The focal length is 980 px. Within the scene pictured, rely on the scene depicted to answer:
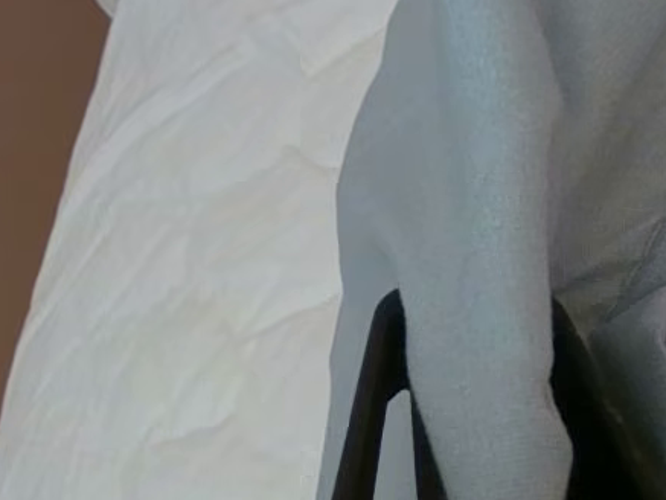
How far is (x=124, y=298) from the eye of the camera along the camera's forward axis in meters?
1.15

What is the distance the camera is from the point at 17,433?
1225 mm

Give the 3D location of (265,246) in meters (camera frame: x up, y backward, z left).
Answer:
(0.002, -0.983, 0.065)

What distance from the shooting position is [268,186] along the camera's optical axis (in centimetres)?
101.8

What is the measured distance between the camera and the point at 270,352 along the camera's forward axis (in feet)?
2.99

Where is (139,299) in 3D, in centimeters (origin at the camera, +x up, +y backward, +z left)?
(-5.8, -111.8, 21.5)

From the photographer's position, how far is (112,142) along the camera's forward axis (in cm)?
131.0

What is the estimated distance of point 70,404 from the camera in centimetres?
115.0

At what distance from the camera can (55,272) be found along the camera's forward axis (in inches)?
50.67

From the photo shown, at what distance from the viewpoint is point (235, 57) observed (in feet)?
3.81

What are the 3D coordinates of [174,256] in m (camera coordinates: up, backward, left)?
(-0.010, -1.097, 0.172)

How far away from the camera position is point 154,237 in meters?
1.14
